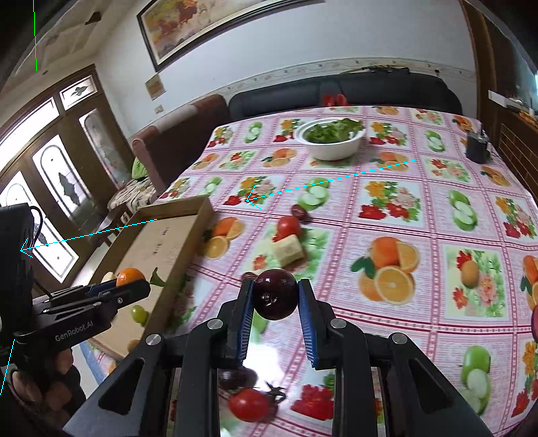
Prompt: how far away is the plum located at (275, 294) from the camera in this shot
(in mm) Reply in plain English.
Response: Relative to the camera, the plum located at (275, 294) sits at a depth of 110 mm.

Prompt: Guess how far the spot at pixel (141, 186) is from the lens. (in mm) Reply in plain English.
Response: In this image, the depth of the spot at pixel (141, 186) is roughly 1900 mm.

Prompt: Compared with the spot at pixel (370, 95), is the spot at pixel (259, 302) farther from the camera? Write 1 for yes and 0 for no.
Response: 0

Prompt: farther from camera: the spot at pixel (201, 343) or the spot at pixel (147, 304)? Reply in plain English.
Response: Between the spot at pixel (147, 304) and the spot at pixel (201, 343), the one that lies farther from the camera is the spot at pixel (147, 304).

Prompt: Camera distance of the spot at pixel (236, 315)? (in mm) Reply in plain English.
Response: The camera sees the spot at pixel (236, 315) at a depth of 82 mm.

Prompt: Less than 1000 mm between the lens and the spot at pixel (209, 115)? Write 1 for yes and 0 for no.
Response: 0

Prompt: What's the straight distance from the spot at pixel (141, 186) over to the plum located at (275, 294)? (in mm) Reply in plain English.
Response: The spot at pixel (141, 186) and the plum located at (275, 294) are 2369 mm apart.

